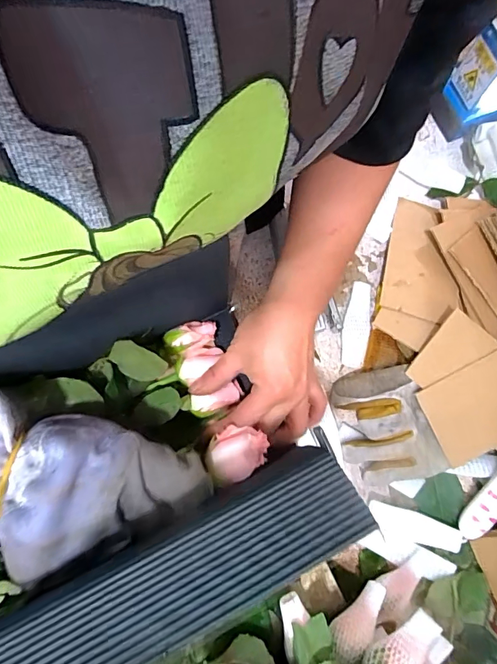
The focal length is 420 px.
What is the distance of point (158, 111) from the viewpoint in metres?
0.130

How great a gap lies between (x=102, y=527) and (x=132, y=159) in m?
0.209

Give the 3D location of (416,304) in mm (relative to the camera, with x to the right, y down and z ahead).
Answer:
(166, -28, 412)

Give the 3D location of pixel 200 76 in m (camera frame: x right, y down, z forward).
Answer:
(-0.014, -0.075, 0.124)

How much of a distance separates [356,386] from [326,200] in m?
0.181

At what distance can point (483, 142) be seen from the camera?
0.471 meters

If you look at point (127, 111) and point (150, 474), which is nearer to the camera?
point (127, 111)

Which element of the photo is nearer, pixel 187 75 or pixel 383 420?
pixel 187 75

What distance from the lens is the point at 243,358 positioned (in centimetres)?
34.3

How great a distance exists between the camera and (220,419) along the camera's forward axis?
1.156ft

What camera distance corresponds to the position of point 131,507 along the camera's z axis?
0.260 meters

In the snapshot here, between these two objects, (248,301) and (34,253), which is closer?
(34,253)

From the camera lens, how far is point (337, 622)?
1.081ft

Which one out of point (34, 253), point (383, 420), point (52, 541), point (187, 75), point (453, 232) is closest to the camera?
point (187, 75)

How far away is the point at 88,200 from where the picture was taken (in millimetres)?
142

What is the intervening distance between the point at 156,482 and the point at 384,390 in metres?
0.221

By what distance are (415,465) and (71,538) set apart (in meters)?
0.286

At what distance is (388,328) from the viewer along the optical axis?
1.315ft

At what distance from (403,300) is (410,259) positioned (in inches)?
1.99

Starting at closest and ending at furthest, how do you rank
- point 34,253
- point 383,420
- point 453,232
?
point 34,253 < point 383,420 < point 453,232

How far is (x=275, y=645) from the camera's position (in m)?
0.333

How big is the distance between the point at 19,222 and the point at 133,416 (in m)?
0.242

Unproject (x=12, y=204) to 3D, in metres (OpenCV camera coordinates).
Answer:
(-0.072, -0.039, 0.132)
